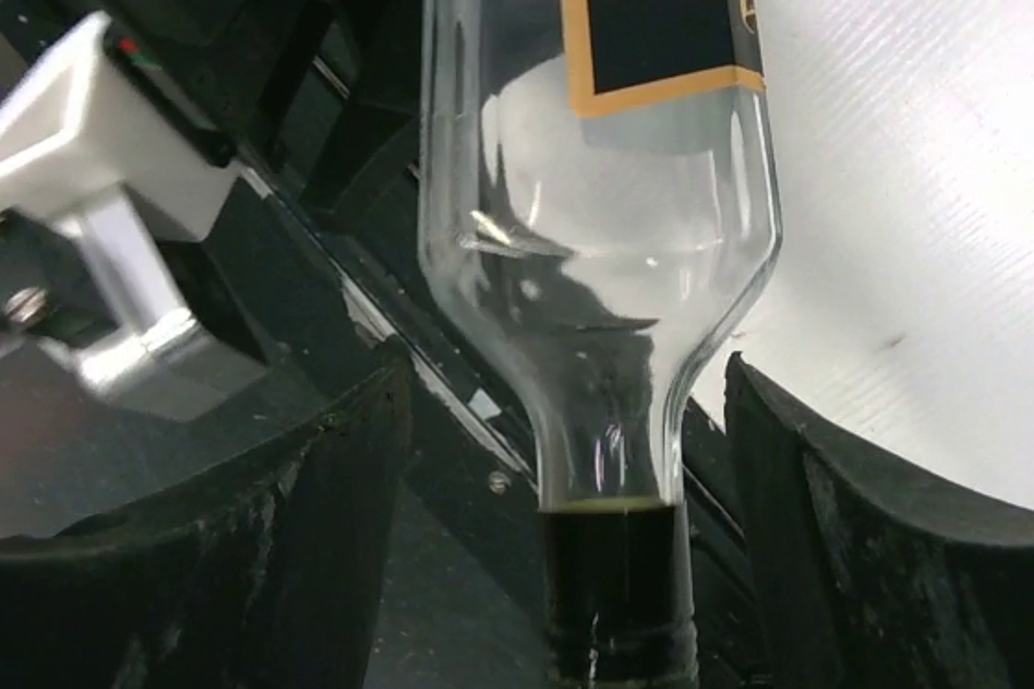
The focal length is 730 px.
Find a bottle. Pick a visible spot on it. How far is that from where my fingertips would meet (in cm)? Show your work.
Where the fingertips would meet: at (566, 377), depth ≈ 14.9 cm
Bottle: at (601, 207), depth ≈ 12.4 cm
Forward = object depth - fingertip depth = 12.4 - 14.9 = -2.5 cm
Right of the fingertips ≈ 0.7 cm
Down from the fingertips ≈ -3.2 cm
Straight-line distance = √(forward² + right² + down²) = √((-2.5)² + 0.7² + (-3.2)²) = 4.1 cm
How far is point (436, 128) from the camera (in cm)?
13.6
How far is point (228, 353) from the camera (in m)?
0.15
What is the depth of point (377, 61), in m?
0.20
